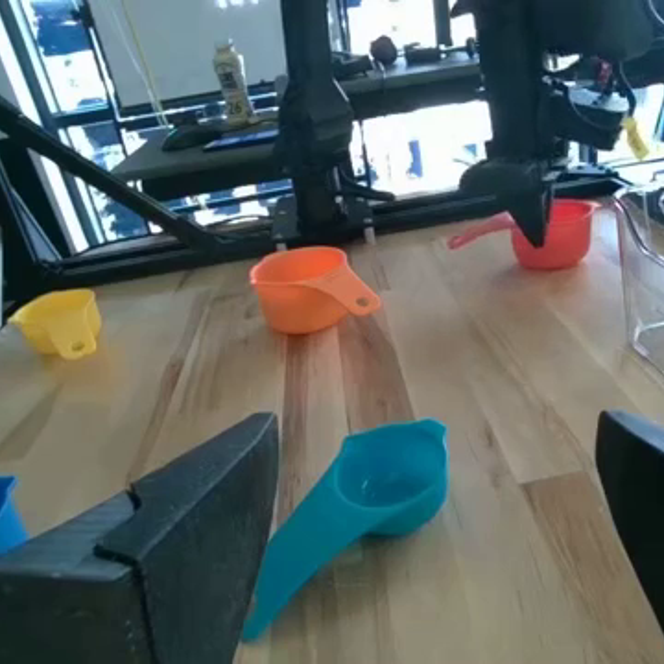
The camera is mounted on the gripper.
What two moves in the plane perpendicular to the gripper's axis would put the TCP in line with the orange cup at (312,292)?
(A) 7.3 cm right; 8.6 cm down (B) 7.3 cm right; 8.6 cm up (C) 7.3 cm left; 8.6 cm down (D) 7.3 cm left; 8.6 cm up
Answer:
(C)
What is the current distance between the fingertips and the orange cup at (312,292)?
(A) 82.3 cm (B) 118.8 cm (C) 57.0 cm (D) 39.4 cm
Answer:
(D)
